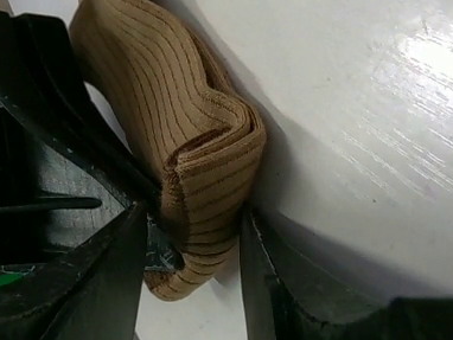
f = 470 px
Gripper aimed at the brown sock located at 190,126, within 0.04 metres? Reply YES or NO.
YES

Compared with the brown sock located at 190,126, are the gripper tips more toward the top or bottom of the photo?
bottom

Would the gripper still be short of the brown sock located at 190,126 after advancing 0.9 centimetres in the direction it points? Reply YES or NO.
YES

